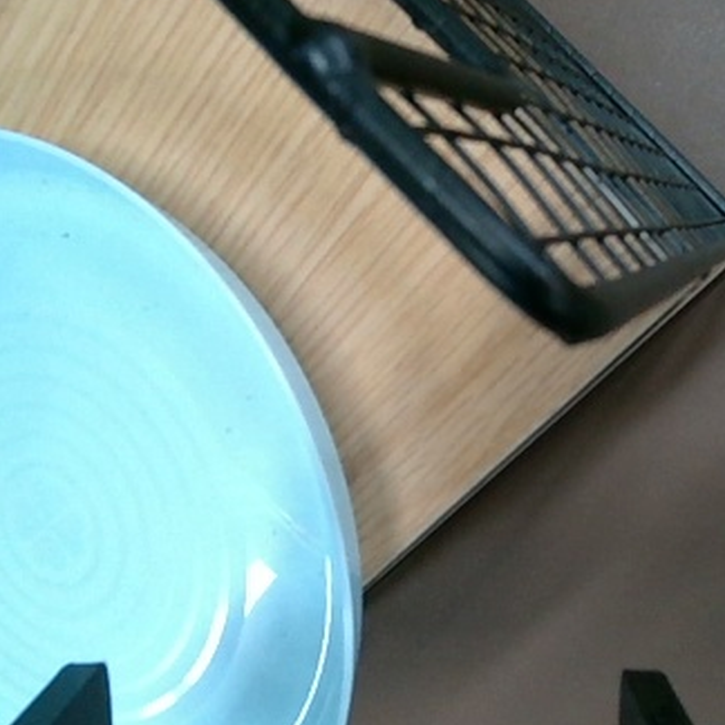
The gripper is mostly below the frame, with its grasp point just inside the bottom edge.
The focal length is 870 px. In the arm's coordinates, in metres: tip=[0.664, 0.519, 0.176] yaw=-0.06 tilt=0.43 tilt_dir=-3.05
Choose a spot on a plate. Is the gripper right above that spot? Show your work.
Plate: at (30, 439)
Spot straight below the gripper: (595, 454)
Gap right in the picture ≈ -0.100 m
Gap up in the picture ≈ 0.036 m
Picture right, in the arm's axes = (cos(yaw), sin(yaw)) = (cos(-0.06), sin(-0.06)) = (0.998, -0.060)
Picture up, in the arm's axes = (-sin(yaw), cos(yaw)) = (0.060, 0.998)
Move = gap right · picture right + gap up · picture up = -0.100 · (0.998, -0.060) + 0.036 · (0.060, 0.998) = (-0.098, 0.042) m
Goal = tip + move = (0.664, 0.519) + (-0.098, 0.042) = (0.566, 0.561) m
Distance to move = √((-0.098)² + 0.042²) = 0.107 m
Lined up (within 0.02 m)? 0.107 ≥ 0.02, so no
